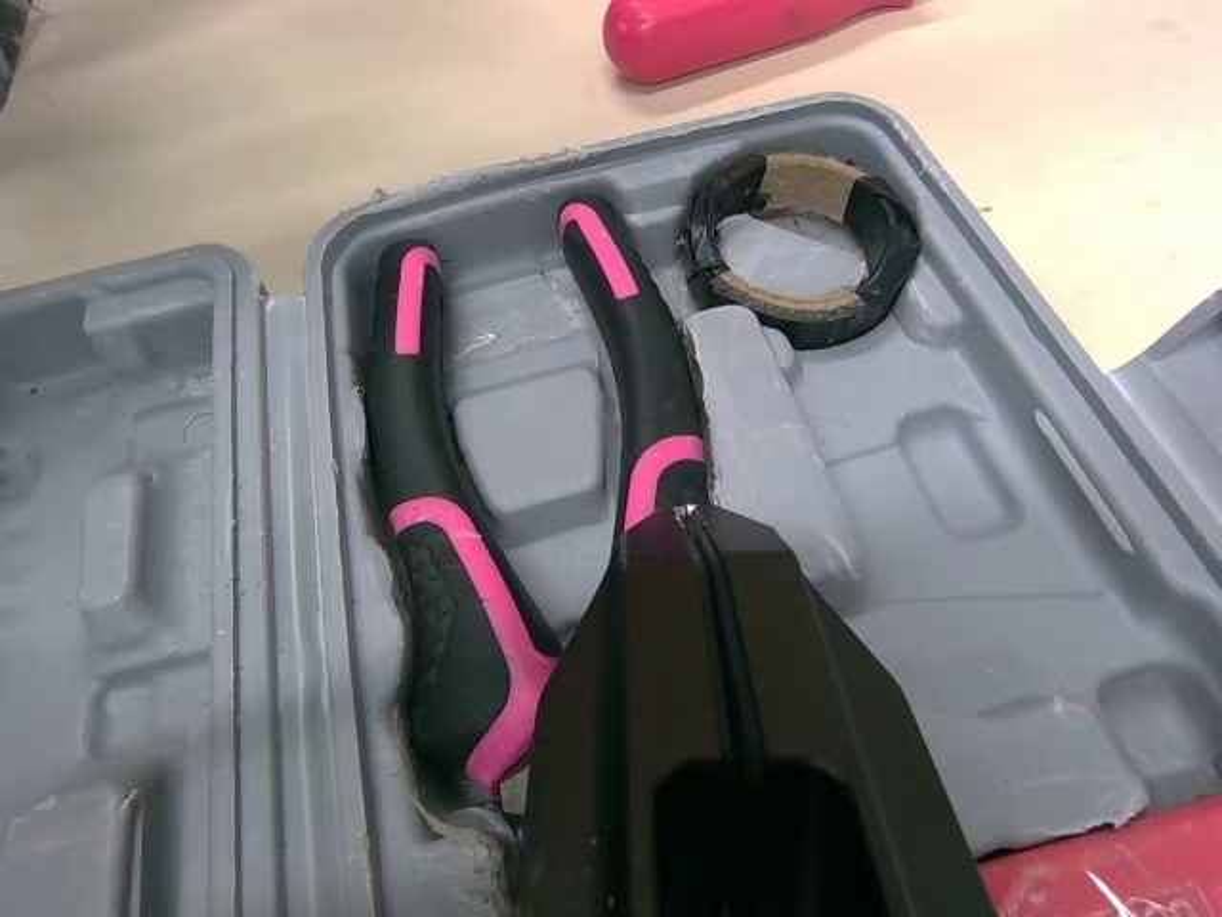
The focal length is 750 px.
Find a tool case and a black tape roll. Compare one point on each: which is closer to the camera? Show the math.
Tool case: at (231, 606), depth ~ 11.0 cm
Black tape roll: at (760, 182), depth ~ 15.4 cm
Comparison: 11.0 < 15.4
Closer to the camera: tool case
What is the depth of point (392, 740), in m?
0.10
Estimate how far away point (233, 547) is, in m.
0.12
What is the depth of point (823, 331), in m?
0.14
